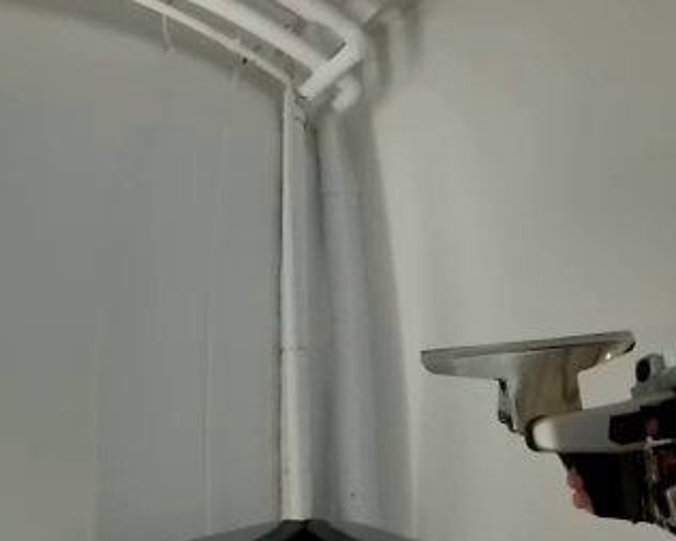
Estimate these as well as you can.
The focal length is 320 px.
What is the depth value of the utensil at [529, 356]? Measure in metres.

0.221 m

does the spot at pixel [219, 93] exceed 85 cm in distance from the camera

Yes

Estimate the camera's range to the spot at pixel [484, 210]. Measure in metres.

1.172 m

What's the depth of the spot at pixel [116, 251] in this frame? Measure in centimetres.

73.5 cm

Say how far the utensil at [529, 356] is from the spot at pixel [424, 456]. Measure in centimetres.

99.2 cm

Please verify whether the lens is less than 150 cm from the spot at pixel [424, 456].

Yes

